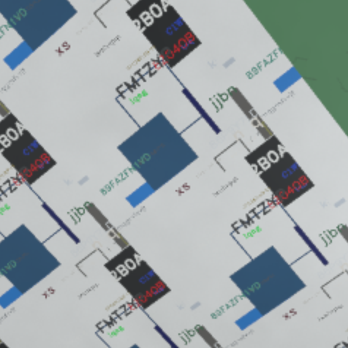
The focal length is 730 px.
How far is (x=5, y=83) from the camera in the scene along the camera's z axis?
0.28m

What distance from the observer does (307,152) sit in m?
0.30

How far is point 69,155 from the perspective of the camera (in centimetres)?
29.3

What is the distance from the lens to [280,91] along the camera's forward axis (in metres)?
0.29

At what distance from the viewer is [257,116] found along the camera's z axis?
0.29 meters

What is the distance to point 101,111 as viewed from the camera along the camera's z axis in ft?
0.95

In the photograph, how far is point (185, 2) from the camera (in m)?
0.28

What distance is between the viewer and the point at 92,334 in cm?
31.8

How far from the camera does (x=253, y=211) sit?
30.4 centimetres

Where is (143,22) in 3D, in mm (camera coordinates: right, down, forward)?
(-12, -57, 280)
